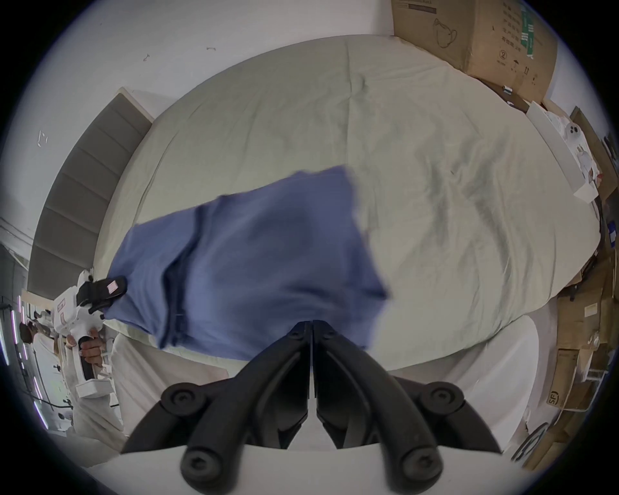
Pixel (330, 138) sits 218 millimeters from the camera.
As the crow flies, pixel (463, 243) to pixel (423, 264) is 54 millimeters.
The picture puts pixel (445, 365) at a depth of 131 millimeters.
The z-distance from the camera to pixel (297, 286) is 155 millimeters.
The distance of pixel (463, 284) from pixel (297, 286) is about 161 millimeters.
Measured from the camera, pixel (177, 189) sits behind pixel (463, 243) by 132 millimeters.
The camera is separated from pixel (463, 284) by 135 millimeters.
